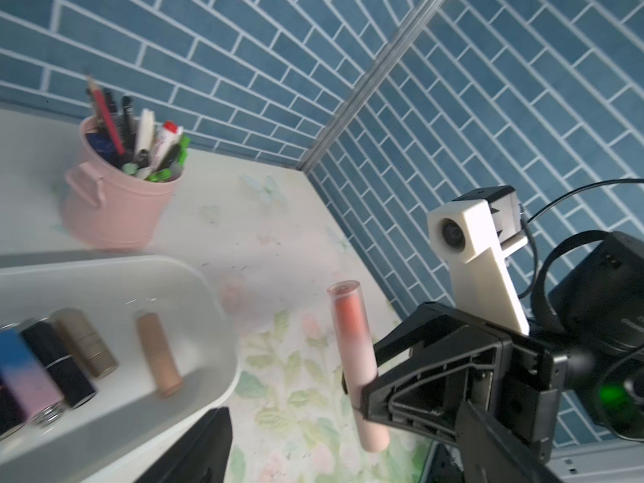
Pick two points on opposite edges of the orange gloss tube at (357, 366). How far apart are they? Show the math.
Actual size ≈ 1.8 cm
Endpoints: (343, 370), (376, 363)
Size in pixels = √((376 - 343)² + (370 - 363)²) = 34 px
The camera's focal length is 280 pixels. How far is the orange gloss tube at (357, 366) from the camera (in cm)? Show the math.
Distance from the camera = focal length × actual size / size in pixels = 280 × 1.8 / 34 = 14.8 cm
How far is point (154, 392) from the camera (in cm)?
29.1
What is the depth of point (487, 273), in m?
0.16
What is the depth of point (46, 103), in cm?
38.7
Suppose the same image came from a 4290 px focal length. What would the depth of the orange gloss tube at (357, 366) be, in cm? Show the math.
Distance from the camera = focal length × actual size / size in pixels = 4290 × 1.8 / 34 = 227.1 cm
